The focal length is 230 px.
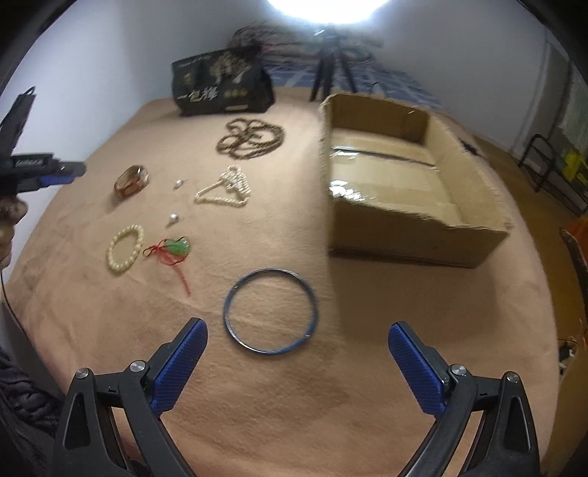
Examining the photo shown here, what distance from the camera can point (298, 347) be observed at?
14.7 cm

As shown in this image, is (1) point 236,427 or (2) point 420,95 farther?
(2) point 420,95

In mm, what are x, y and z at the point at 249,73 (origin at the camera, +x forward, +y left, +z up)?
(315, 86, 341)

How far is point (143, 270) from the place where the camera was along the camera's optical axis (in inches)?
7.15

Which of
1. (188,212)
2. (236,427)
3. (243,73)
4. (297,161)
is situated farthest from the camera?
(243,73)

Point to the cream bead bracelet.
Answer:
(124, 247)

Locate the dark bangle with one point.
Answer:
[270, 312]

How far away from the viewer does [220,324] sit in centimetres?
15.6

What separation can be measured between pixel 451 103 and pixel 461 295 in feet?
5.811

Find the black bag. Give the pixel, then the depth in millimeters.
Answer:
(224, 86), 342 millimeters

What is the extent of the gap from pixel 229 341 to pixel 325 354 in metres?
0.068

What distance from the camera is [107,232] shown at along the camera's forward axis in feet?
0.698

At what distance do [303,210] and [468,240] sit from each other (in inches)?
5.94

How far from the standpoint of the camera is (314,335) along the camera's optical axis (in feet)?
0.497

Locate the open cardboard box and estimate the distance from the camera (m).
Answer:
(477, 235), 0.126 m

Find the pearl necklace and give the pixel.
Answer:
(226, 189)

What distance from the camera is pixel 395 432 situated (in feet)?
0.355

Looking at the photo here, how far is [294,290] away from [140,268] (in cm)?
15.2

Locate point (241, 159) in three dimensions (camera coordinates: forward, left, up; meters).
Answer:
(0.272, 0.071, 0.126)

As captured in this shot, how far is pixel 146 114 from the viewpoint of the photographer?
0.462m

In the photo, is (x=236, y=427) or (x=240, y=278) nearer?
(x=236, y=427)

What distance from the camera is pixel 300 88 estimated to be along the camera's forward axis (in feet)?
1.569

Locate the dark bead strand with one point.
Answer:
(252, 137)
